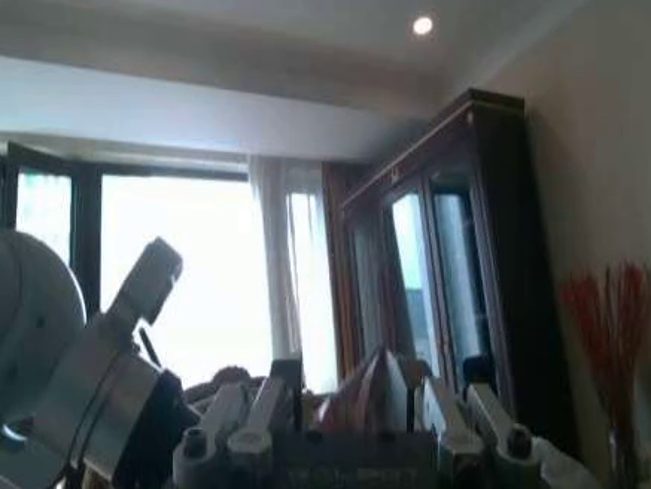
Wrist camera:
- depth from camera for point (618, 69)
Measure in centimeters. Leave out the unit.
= 228.8
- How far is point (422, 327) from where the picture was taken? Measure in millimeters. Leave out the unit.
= 3006
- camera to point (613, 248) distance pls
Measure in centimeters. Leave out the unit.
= 232.0
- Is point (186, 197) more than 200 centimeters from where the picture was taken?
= yes
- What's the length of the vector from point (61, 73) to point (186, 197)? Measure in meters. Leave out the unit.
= 1.410
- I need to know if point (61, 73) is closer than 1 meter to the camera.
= no
